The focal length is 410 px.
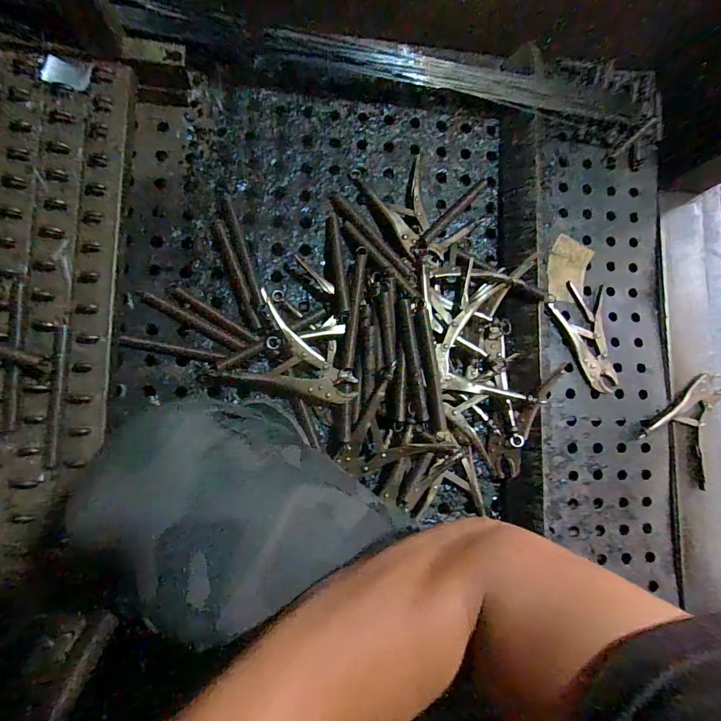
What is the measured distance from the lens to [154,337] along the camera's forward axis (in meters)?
0.67

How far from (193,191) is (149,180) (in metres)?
0.07

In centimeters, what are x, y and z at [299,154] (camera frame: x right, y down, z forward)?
(-11.1, -37.2, 74.7)

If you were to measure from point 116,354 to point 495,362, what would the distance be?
0.62m

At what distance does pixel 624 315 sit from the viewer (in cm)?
81.2

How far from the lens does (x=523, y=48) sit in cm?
77.1

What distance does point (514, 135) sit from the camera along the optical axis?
2.538 feet

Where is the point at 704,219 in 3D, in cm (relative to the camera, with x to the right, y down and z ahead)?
(71.3, -29.3, 85.7)

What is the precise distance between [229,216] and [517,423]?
611mm

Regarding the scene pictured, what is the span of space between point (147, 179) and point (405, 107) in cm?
48.2

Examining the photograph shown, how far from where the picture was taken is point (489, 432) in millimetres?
721

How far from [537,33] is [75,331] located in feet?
3.07

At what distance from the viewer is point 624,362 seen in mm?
790

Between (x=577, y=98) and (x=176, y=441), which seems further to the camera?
(x=577, y=98)

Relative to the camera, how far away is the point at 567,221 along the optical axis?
810 mm

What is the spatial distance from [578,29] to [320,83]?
477mm

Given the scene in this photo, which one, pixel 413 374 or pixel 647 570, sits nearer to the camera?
pixel 413 374

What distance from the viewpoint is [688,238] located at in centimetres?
84.2

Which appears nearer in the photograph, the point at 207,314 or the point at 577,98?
the point at 207,314

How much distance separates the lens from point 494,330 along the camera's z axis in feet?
2.43

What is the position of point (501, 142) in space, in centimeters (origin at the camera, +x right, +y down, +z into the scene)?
(26.8, -41.6, 78.8)
